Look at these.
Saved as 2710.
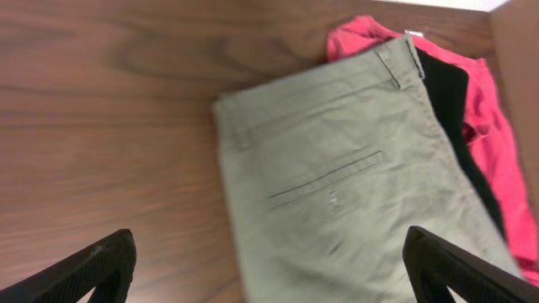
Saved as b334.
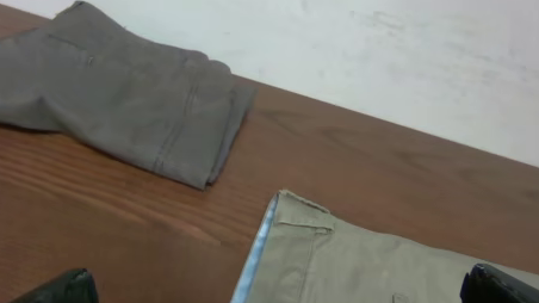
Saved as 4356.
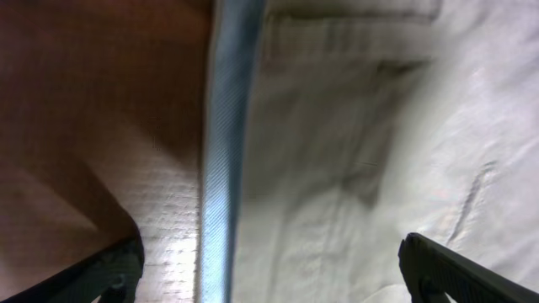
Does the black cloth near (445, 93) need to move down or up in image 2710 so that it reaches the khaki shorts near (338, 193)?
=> down
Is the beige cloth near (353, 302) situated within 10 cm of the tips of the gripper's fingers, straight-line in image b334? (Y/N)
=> N
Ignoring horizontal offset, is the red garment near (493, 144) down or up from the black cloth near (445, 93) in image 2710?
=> down
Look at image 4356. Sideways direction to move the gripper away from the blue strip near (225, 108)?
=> right
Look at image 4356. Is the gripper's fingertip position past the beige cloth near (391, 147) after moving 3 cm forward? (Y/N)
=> N
